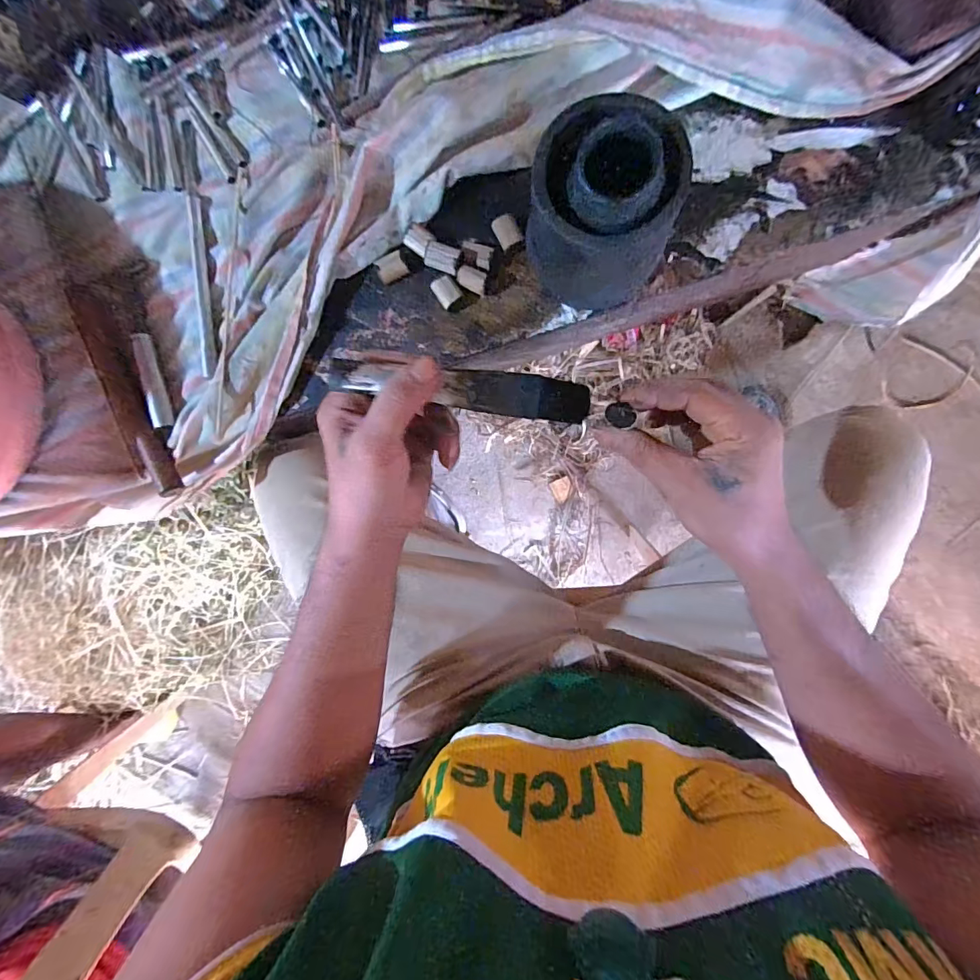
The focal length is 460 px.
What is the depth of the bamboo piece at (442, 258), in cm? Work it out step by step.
Opposite edges: (424, 253), (459, 265)
True size parallel to the image plane ≈ 3.2 cm
Size in pixels = √((459 − 424)² + (265 − 253)²) = 37 px
Distance from the camera = focal length × true size / size in pixels = 460 × 3.2 / 37 = 39.8 cm
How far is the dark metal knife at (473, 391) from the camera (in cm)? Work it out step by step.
Opposite edges: (324, 372), (591, 405)
True size parallel to the image plane ≈ 16.2 cm
Size in pixels = √((591 − 324)² + (405 − 372)²) = 269 px
Distance from the camera = focal length × true size / size in pixels = 460 × 16.2 / 269 = 27.7 cm
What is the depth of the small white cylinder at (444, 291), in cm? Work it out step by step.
Opposite edges: (436, 277), (456, 308)
True size parallel to the image plane ≈ 3.3 cm
Size in pixels = √((456 − 436)² + (308 − 277)²) = 37 px
Distance from the camera = focal length × true size / size in pixels = 460 × 3.3 / 37 = 41.0 cm
